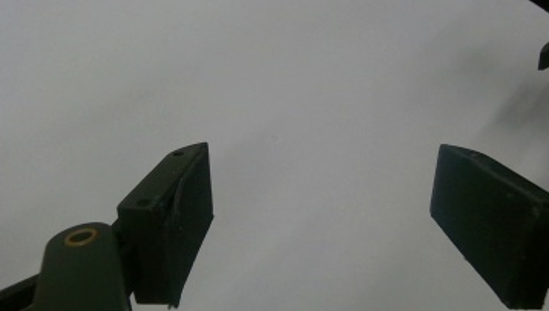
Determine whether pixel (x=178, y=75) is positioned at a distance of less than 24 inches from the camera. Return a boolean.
True
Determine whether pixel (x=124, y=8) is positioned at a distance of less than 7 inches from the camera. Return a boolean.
False
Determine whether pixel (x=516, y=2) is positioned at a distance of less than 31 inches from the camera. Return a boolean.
True
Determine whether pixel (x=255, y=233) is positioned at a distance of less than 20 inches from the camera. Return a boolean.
True
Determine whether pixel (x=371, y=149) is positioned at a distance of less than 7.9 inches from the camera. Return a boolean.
False
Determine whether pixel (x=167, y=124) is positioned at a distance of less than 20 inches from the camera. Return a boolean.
True
